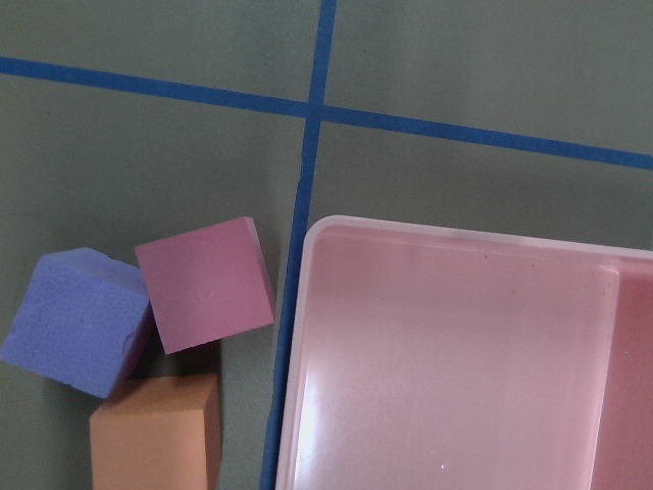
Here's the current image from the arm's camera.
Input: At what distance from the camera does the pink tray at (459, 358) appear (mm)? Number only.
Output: 325
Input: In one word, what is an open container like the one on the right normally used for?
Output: Storage
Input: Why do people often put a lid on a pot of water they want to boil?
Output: A lid keeps the heat in, so the water boils faster.
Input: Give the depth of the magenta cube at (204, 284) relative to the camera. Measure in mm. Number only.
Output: 250
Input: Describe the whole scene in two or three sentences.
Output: Three blocks, one purple, one pink and one orange, sit close together on the left of a grey surface. A pale pink open container fills the lower right. Blue lines cross on the surface near the top.
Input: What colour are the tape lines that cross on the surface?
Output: The tape lines are blue.
